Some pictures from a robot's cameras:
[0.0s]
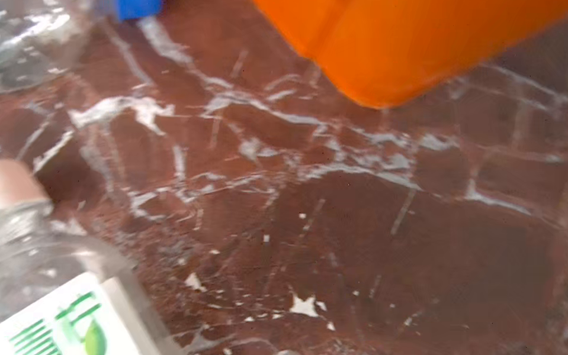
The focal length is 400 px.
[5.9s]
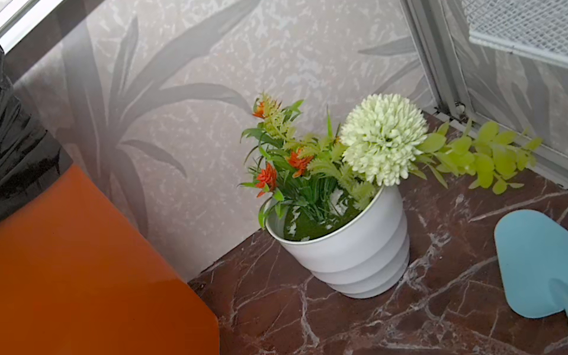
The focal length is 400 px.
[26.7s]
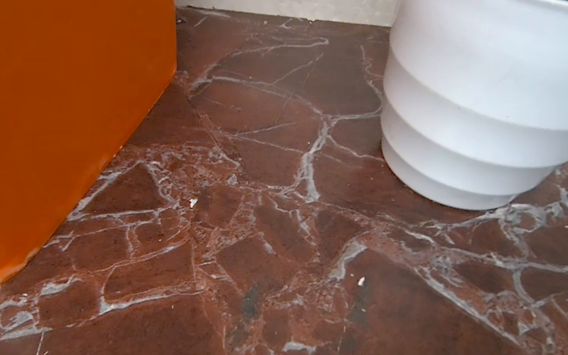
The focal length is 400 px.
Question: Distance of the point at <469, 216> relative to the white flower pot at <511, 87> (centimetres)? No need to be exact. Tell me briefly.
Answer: Somewhere around 9 centimeters.

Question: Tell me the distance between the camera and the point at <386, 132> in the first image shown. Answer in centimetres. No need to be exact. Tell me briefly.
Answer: I'd say 19 centimeters.

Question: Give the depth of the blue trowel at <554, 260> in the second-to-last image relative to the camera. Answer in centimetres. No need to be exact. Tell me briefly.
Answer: Approximately 34 centimeters.

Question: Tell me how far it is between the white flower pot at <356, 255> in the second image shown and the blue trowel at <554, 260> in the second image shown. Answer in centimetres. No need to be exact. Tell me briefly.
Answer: About 16 centimeters apart.

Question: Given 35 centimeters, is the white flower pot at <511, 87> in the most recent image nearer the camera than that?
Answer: Yes.

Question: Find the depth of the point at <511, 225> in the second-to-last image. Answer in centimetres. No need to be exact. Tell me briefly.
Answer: Looks like 37 centimeters.

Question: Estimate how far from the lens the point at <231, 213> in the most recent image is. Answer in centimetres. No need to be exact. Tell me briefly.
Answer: Close to 23 centimeters.

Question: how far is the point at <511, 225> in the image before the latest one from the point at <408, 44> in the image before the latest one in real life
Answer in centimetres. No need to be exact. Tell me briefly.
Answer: The distance is about 30 centimeters.

